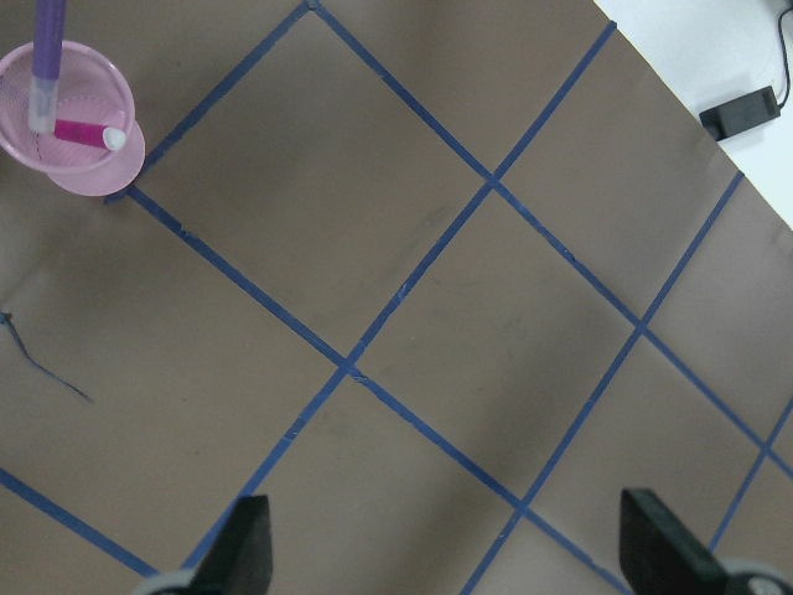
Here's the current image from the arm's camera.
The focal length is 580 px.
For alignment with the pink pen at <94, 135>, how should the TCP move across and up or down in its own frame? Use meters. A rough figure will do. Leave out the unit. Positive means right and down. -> -0.22, -0.14
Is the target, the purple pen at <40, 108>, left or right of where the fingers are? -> left
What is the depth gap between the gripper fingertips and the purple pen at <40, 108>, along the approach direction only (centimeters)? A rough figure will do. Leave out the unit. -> 23
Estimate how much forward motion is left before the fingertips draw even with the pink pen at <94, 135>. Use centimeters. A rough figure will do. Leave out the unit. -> 25
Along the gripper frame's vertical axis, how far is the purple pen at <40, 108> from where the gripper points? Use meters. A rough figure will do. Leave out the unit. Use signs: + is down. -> -0.16
